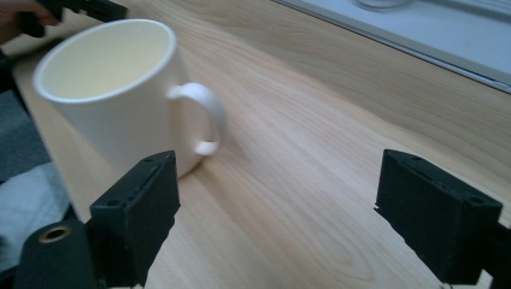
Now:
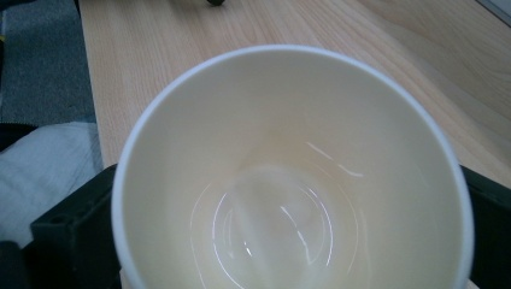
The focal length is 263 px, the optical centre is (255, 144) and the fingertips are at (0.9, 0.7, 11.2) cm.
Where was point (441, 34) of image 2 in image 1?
[258, 23]
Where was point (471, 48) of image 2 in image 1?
[276, 25]
